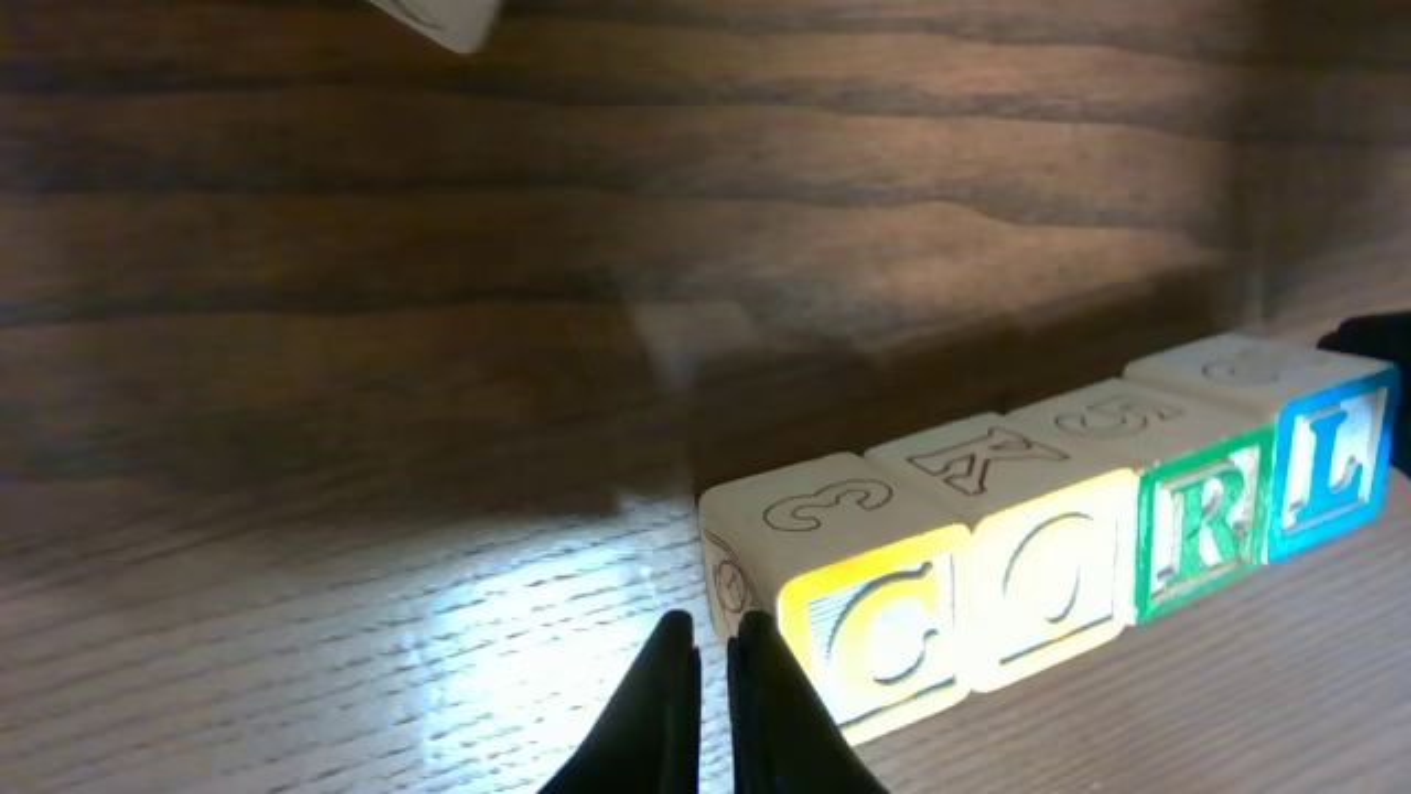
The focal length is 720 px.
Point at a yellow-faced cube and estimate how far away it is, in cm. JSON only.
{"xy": [1041, 495], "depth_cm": 10.0}
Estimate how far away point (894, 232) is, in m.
0.116
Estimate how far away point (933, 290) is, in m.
0.121
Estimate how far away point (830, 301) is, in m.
0.115
